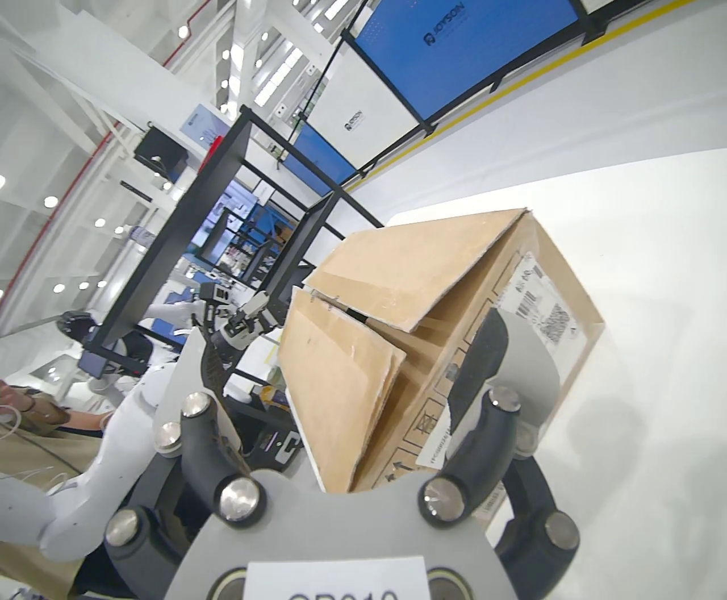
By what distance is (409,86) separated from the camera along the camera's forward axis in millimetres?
2497

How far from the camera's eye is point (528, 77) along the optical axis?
6.147 ft

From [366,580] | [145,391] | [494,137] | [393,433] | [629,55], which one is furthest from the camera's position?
[494,137]

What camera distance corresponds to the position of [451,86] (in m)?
2.332

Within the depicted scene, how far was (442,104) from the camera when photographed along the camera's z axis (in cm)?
253.5

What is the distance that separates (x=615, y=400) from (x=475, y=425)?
0.232 meters

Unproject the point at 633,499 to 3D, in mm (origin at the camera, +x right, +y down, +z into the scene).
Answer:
(195, 141, 169)

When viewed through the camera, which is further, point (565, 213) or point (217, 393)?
point (565, 213)

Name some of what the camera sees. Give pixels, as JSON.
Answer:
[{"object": "box", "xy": [408, 277]}]

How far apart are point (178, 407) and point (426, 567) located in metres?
0.077

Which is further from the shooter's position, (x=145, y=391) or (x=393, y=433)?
(x=145, y=391)

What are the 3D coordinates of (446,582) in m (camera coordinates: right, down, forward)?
(0.016, 0.050, 0.045)

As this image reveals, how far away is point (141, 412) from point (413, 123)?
3212 mm

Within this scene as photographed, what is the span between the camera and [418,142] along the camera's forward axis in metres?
2.933

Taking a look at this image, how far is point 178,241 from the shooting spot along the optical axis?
84.4 cm

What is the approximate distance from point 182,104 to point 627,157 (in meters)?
3.821

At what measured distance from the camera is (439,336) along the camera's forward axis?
0.182m

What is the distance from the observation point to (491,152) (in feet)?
5.697
